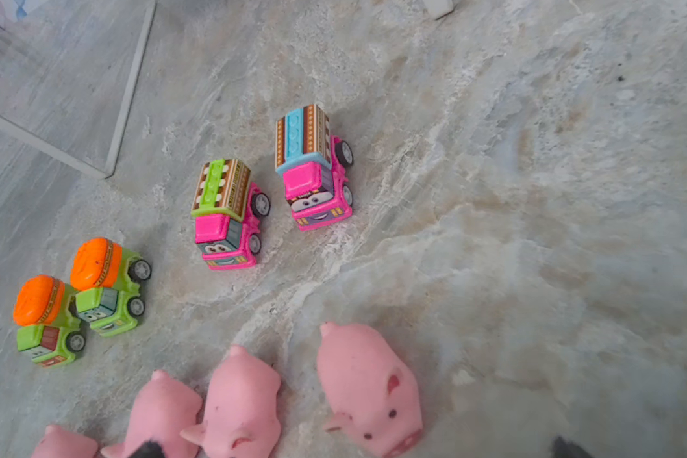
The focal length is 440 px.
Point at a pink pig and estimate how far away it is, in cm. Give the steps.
Location: (238, 431)
Opposite edges: (206, 398), (279, 437)
Size in pixels = sqrt((279 - 206)**2 + (437 - 398)**2) = 83 px
Physical size ~ 3.4 cm
Depth = focal length * physical size / size in pixels = 440 * 3.4 / 83 = 18.0 cm
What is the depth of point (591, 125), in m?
0.176
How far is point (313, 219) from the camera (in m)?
0.216
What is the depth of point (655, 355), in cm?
13.7
